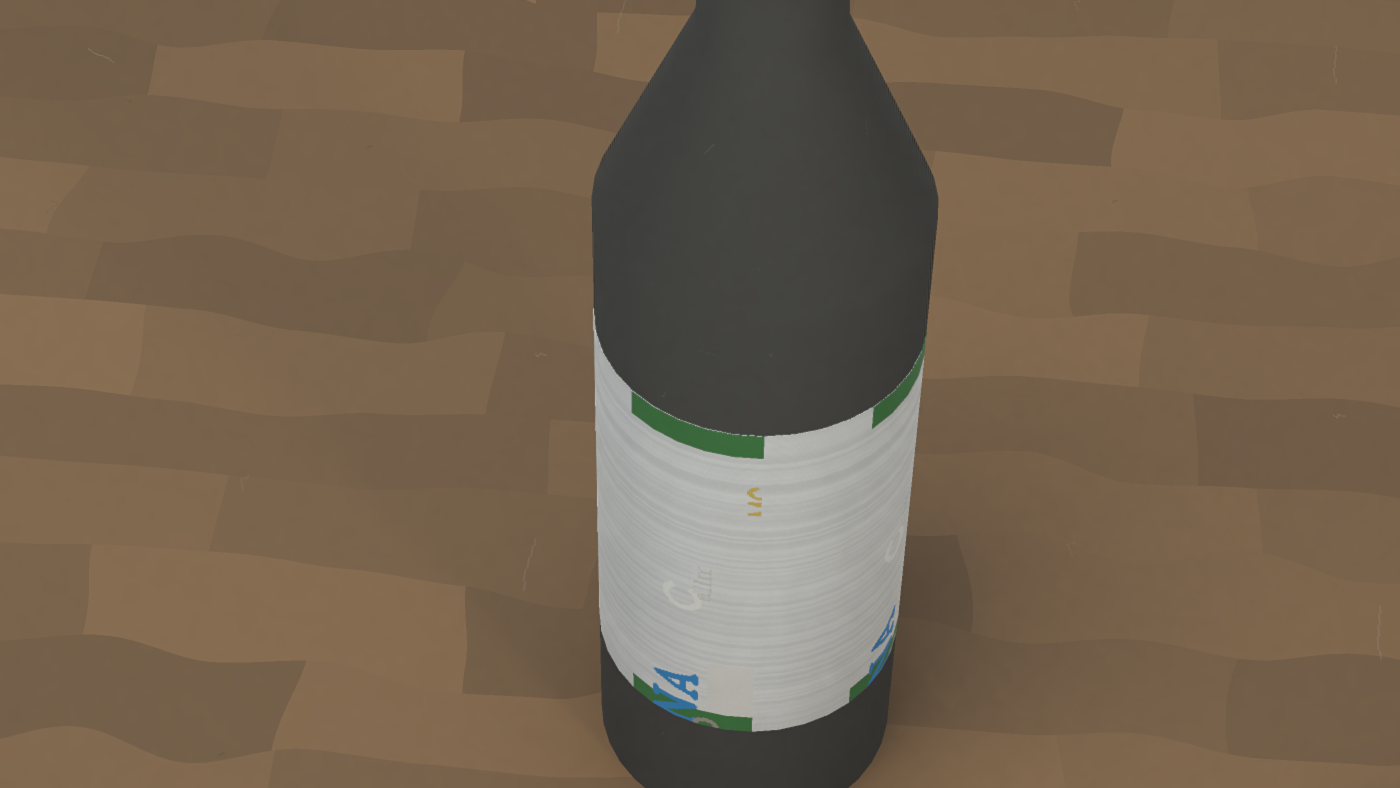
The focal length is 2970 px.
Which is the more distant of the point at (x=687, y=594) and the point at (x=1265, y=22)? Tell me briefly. The point at (x=1265, y=22) is deeper.
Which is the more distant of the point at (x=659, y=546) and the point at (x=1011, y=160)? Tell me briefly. The point at (x=1011, y=160) is deeper.
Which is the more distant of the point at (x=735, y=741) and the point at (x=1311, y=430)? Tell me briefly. The point at (x=1311, y=430) is deeper.
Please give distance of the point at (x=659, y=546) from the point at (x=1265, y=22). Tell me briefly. I get 38.0 centimetres.
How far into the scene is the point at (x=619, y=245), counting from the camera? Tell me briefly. Its depth is about 63.5 centimetres.
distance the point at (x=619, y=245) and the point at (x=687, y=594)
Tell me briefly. That's roughly 10.2 centimetres.
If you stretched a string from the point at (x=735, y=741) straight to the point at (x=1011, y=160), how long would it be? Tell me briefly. They're about 26.6 centimetres apart.
